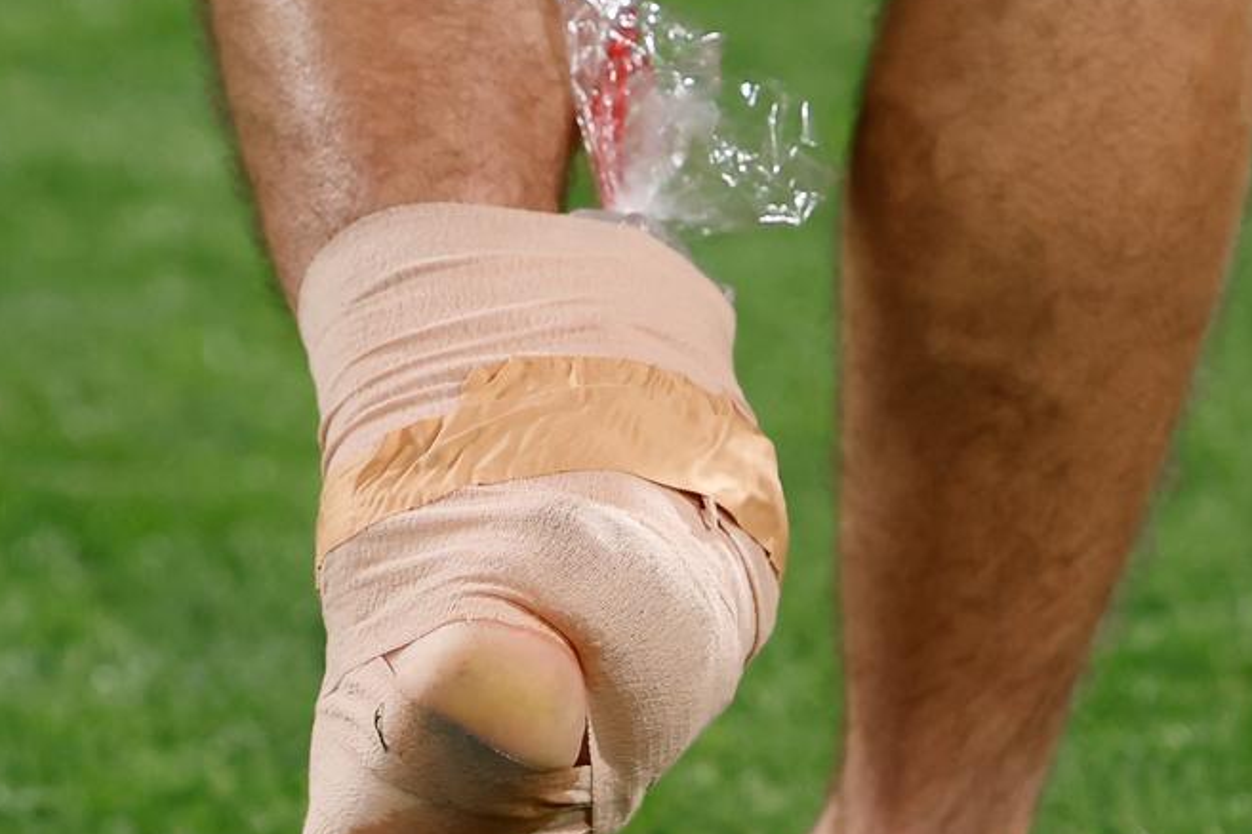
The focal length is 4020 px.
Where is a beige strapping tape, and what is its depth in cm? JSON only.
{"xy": [566, 438], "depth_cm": 121.9}
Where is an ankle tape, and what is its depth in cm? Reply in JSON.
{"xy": [532, 492], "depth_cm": 120.8}
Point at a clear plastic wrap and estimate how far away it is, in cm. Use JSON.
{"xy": [681, 120], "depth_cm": 134.0}
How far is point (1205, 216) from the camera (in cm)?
139.7
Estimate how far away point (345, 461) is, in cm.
124.6
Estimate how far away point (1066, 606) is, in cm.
144.5
